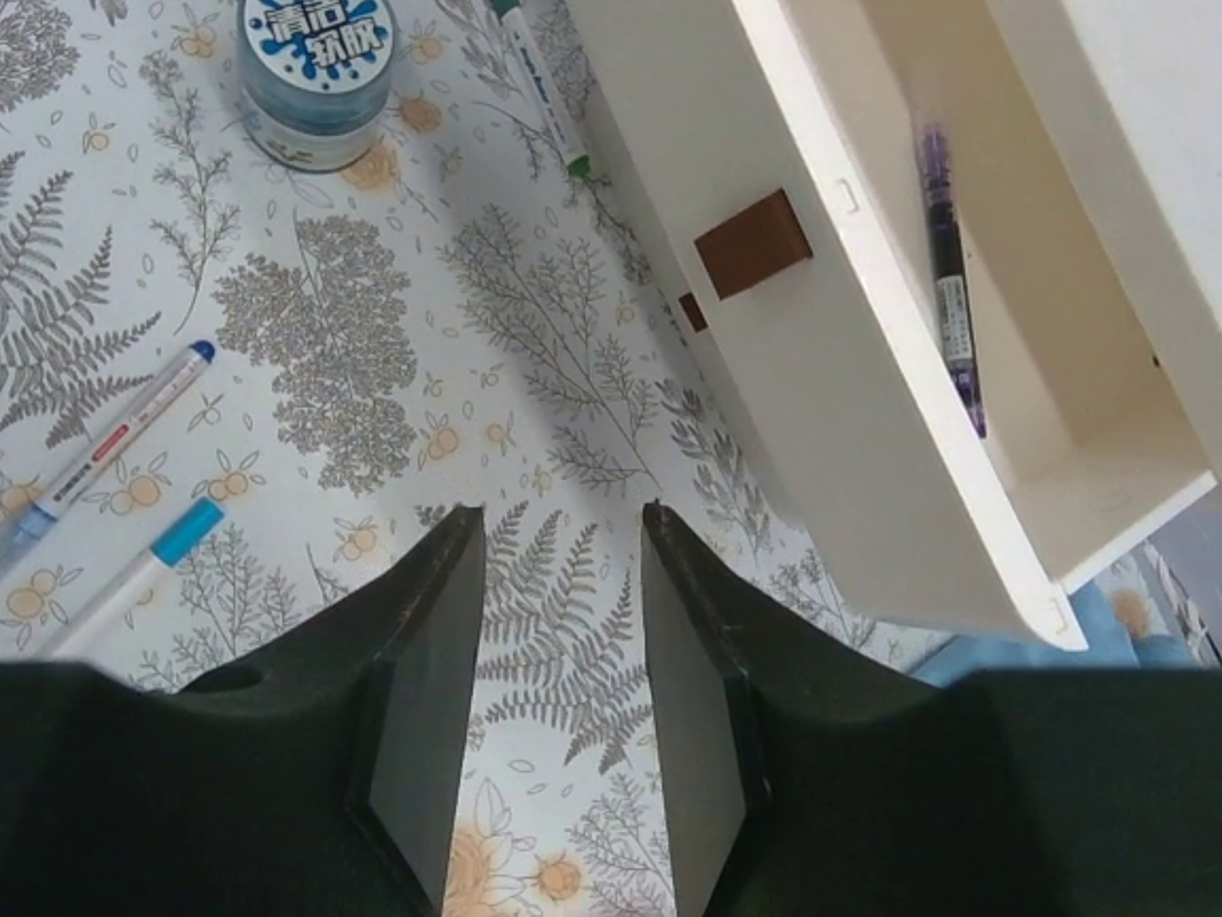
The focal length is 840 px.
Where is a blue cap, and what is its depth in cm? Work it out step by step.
Location: (194, 525)
Edges: (161, 559), (215, 505)
Span in the image = √((215 - 161)² + (559 - 505)²) = 76 px
Real span ≈ 3.0 cm
Depth = focal length · real span / span in the image = 840 · 3.0 / 76 = 33.2 cm
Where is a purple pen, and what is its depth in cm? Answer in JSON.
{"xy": [947, 253], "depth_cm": 29.7}
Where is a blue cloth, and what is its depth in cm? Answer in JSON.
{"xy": [966, 652], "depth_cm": 46.9}
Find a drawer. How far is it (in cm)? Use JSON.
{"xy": [769, 37], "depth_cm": 21.1}
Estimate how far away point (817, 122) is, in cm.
21.3
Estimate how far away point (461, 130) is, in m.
0.424
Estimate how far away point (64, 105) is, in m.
0.362
